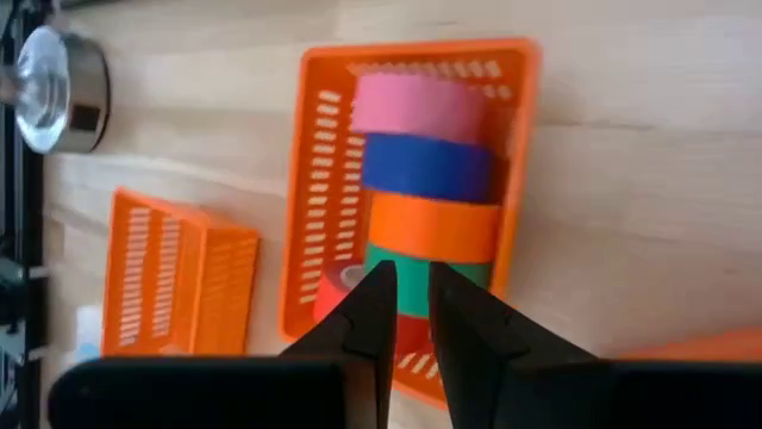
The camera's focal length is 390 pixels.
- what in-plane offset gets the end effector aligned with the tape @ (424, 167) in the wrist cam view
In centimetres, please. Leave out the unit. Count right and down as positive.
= 0.8, -1.8
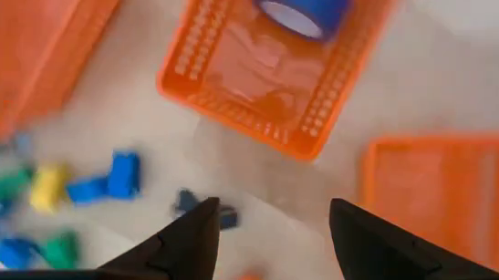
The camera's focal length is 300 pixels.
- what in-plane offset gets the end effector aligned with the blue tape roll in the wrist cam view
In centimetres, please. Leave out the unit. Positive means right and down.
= 2.6, -7.6
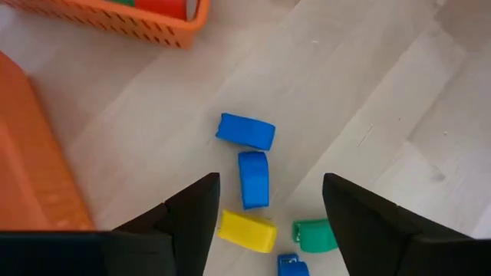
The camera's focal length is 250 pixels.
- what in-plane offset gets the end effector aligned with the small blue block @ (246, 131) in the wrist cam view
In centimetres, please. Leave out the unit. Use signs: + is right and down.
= -1.1, -0.4
